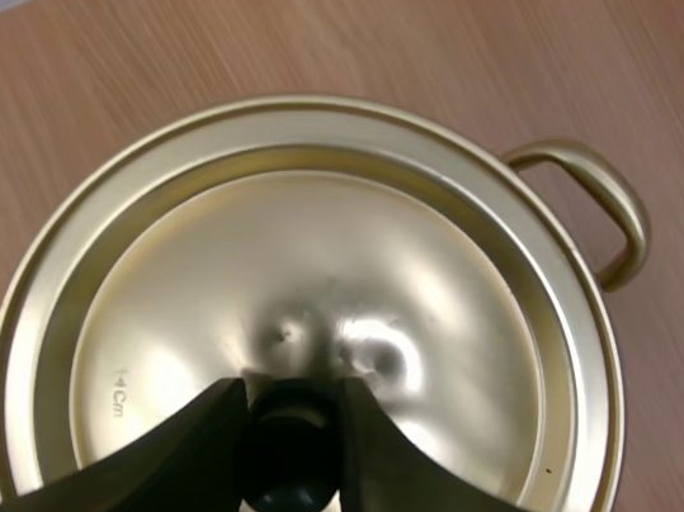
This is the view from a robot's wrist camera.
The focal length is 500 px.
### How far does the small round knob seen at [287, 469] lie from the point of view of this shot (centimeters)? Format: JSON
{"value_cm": 11.3}

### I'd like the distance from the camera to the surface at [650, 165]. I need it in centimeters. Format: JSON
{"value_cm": 23.1}

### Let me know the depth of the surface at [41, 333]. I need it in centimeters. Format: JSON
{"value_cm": 13.3}

